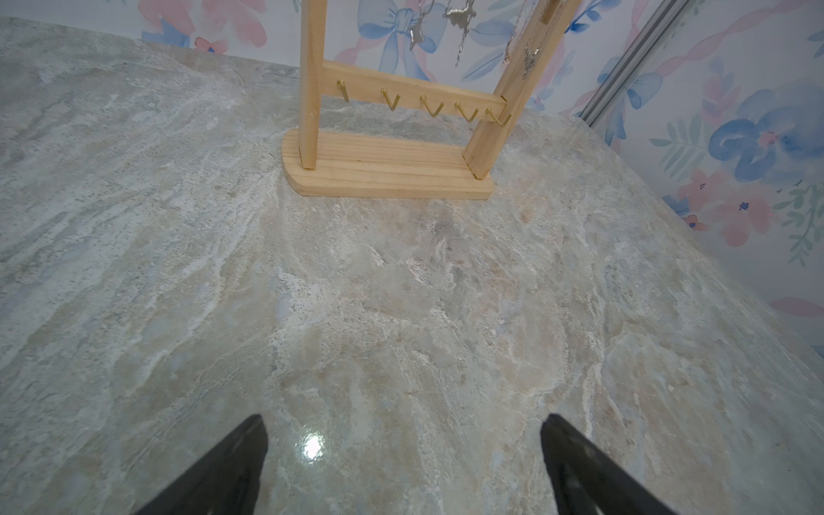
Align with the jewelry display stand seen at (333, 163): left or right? left
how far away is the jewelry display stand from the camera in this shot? approximately 298mm
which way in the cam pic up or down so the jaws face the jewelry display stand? up
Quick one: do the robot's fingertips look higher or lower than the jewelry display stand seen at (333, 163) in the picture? lower
